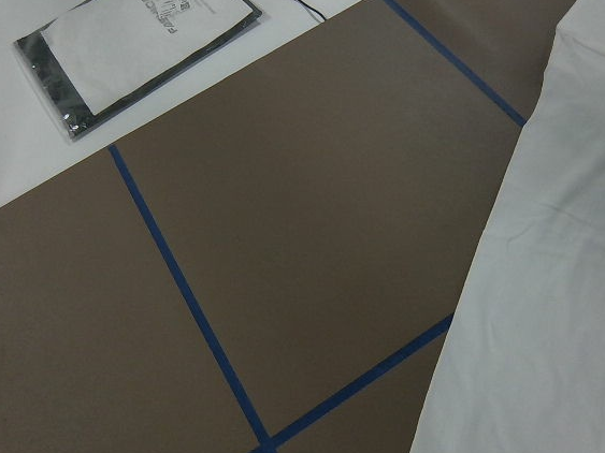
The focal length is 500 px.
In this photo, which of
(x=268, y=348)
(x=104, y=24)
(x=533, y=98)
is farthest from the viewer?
(x=104, y=24)

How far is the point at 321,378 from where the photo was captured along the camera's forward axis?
462mm

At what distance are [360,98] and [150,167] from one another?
261 millimetres

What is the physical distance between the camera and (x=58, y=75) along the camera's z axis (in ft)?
2.744

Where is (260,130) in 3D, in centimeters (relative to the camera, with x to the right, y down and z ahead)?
(-5.0, -11.4, 59.3)

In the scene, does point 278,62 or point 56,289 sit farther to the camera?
point 278,62

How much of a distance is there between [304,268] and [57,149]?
0.485 m

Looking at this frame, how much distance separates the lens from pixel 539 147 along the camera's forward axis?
0.522 metres

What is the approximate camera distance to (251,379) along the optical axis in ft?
1.550

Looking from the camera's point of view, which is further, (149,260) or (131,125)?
(131,125)

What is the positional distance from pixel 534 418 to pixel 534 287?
0.117 metres

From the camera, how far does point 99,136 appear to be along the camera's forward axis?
30.29 inches

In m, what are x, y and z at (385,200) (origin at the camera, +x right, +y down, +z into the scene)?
(0.088, -0.028, 0.528)

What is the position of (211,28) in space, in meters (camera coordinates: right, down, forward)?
(-0.150, -0.326, 0.823)

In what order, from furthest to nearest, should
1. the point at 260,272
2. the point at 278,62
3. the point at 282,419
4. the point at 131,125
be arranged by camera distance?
1. the point at 131,125
2. the point at 278,62
3. the point at 260,272
4. the point at 282,419

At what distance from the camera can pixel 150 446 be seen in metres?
0.461

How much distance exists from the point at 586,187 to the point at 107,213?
0.515 meters

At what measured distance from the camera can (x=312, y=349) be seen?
1.557ft

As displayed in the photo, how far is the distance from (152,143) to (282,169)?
169 mm

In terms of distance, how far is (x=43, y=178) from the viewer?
29.69 inches

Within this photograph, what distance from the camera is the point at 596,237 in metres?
0.473

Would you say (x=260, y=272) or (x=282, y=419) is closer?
(x=282, y=419)

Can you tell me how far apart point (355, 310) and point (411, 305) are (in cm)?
5.4
